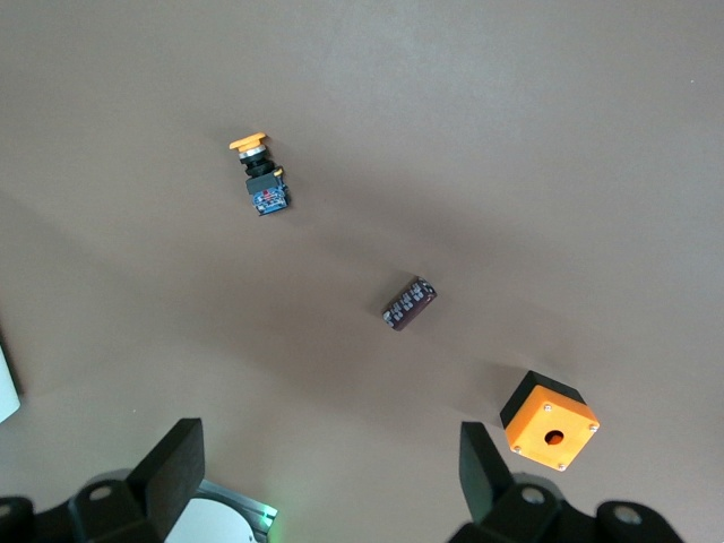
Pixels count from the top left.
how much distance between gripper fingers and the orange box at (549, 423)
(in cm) around 40.7 centimetres
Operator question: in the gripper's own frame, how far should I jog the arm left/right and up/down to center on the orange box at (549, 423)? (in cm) 22.1 centimetres to the right, 14.6 centimetres down
